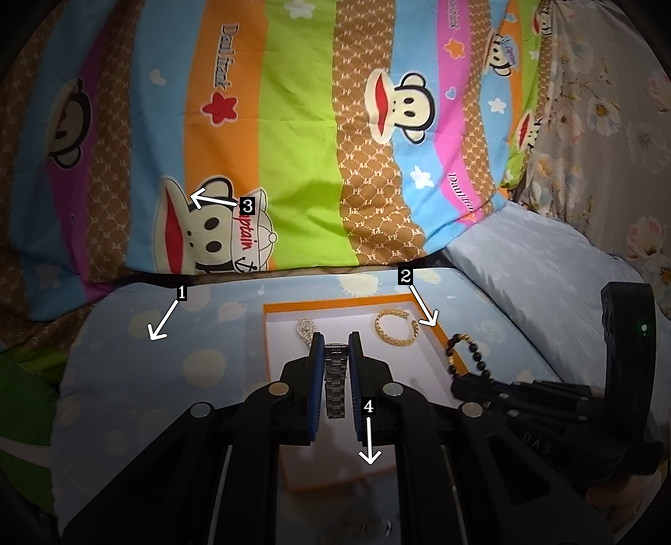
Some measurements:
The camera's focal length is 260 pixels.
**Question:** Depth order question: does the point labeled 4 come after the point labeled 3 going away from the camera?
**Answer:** no

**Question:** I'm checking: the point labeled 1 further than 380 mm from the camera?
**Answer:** no

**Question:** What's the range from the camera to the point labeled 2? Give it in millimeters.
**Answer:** 307 mm

